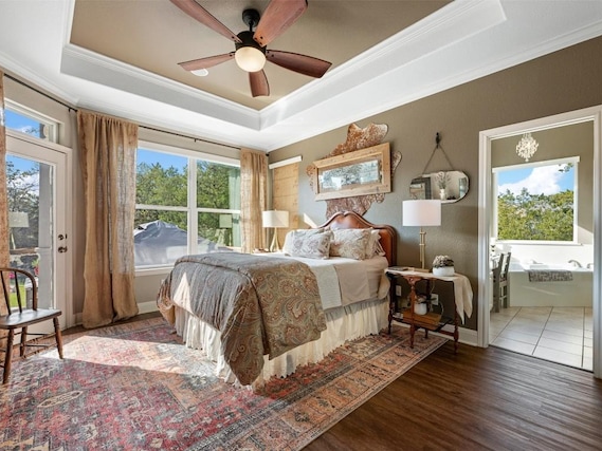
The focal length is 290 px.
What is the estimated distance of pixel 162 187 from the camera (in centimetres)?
433

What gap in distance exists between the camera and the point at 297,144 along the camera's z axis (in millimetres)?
4918

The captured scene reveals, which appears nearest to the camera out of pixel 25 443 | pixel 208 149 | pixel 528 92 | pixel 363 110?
pixel 25 443

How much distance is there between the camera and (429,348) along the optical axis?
275 cm

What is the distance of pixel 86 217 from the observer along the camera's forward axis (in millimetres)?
3503

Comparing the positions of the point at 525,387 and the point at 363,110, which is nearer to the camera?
the point at 525,387

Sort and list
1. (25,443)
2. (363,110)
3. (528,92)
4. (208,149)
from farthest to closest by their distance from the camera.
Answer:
(208,149), (363,110), (528,92), (25,443)

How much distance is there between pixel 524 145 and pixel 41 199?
672 cm

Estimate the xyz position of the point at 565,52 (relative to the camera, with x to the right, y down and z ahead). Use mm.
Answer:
(2191, -1437, 2390)

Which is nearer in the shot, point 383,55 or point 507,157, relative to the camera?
point 383,55

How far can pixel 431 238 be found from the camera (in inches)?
127

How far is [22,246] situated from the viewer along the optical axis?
2908 mm

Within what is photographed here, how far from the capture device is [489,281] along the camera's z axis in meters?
2.85

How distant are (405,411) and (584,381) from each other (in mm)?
1478

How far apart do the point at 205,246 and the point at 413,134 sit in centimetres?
351

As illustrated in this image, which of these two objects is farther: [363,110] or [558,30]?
[363,110]

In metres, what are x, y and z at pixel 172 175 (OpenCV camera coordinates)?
(-1.96, -0.76, 4.43)

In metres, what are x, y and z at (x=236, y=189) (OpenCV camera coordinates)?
(-1.16, -0.65, 5.19)

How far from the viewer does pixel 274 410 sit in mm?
1826

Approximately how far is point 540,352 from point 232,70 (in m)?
4.23

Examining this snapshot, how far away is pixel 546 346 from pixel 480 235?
123 centimetres

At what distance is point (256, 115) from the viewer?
4455 millimetres

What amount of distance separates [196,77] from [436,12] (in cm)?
261
